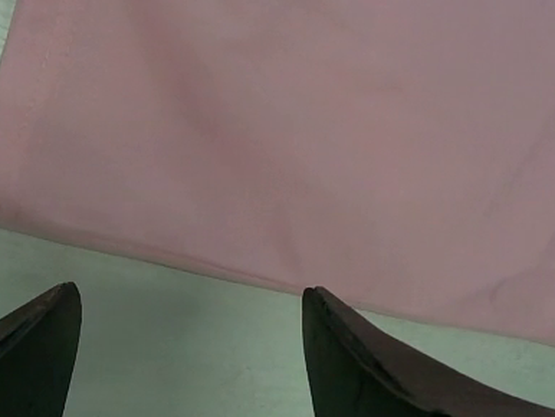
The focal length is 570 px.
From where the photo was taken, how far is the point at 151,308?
0.20m

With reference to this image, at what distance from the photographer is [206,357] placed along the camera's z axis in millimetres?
215

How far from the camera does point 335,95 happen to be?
0.23 m

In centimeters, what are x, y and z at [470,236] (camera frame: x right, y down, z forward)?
(8.8, 1.3, 27.0)

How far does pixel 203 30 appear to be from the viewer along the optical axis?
0.20 metres

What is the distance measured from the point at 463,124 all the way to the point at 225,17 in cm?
12.0

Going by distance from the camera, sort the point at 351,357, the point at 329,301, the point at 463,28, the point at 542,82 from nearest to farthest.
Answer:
the point at 351,357 → the point at 329,301 → the point at 463,28 → the point at 542,82

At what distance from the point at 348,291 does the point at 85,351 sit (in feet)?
0.36

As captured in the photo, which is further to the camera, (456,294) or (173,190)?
(456,294)

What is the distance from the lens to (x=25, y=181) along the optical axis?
0.18 m

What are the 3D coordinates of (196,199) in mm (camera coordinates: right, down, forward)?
(-30, -3, 208)

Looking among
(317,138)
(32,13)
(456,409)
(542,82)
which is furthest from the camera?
(542,82)

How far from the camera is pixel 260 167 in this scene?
0.720 feet

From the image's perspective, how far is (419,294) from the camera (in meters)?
0.26

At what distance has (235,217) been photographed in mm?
216

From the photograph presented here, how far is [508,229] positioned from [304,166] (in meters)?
0.11

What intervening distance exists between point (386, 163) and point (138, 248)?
11.1 cm

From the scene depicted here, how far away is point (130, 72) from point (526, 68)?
18.7cm

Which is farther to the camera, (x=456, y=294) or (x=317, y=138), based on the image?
(x=456, y=294)

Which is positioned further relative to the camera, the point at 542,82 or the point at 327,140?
the point at 542,82

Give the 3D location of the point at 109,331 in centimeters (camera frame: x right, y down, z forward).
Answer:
(-6.0, 4.4, 19.7)

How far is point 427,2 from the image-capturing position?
0.25m

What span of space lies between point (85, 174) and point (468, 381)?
143 mm
